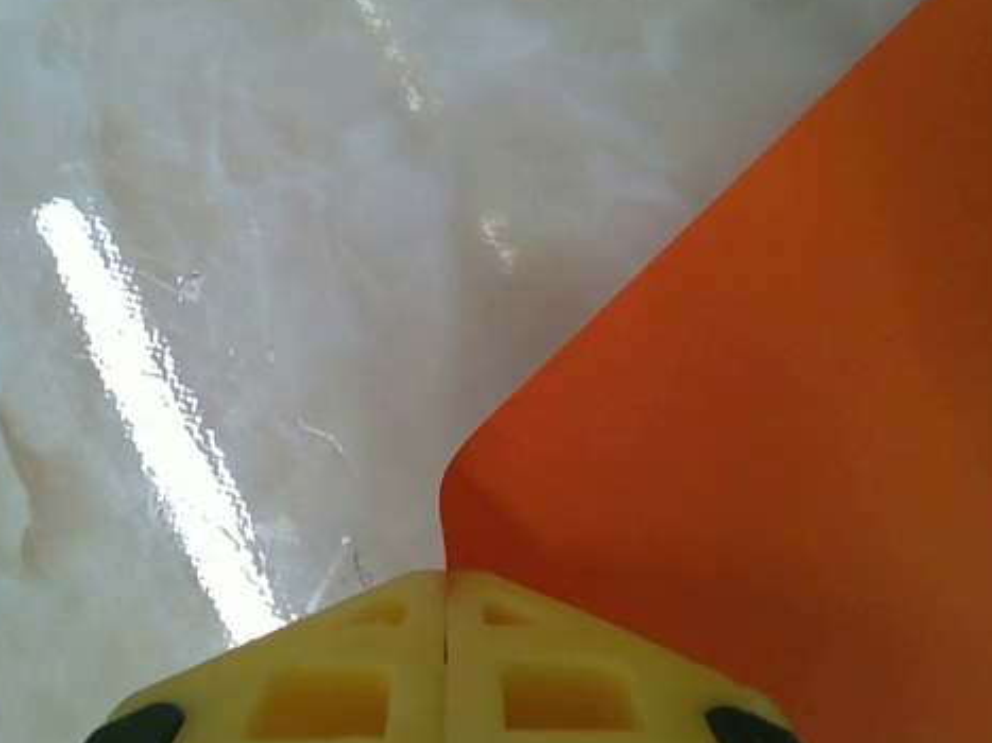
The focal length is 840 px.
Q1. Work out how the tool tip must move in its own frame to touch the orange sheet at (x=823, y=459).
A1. The move is 5.1 centimeters right, 0.3 centimeters up and 2.4 centimeters forward.

